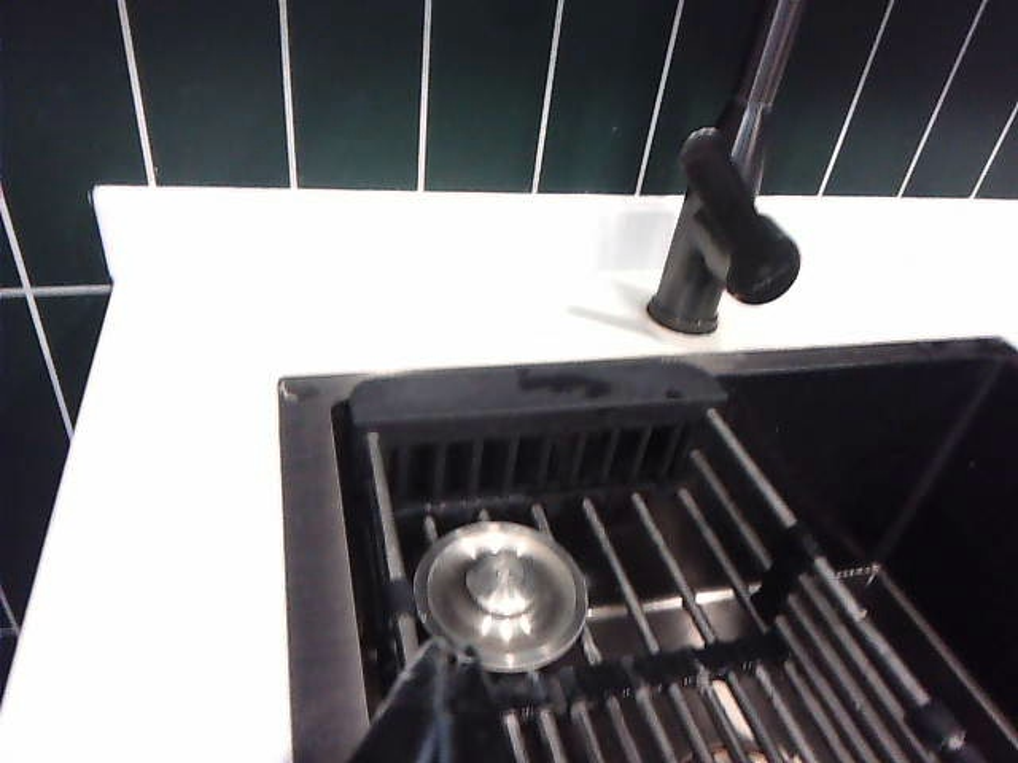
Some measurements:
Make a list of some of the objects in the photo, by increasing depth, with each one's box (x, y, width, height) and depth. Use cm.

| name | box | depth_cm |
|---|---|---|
| black kitchen sink | [280, 340, 738, 421] | 33.9 |
| round metal sink strainer | [414, 521, 173, 151] | 34.7 |
| black dish drying rack | [337, 359, 644, 404] | 38.5 |
| black faucet | [647, 0, 158, 334] | 40.6 |

